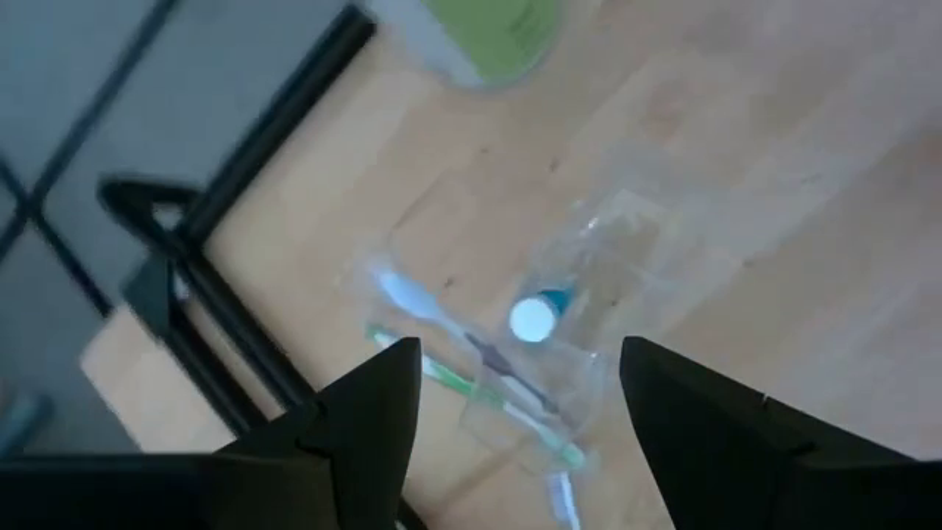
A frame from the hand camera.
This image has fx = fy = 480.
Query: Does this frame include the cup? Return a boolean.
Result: True
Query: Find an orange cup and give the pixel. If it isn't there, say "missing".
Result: missing
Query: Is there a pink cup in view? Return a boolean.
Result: False
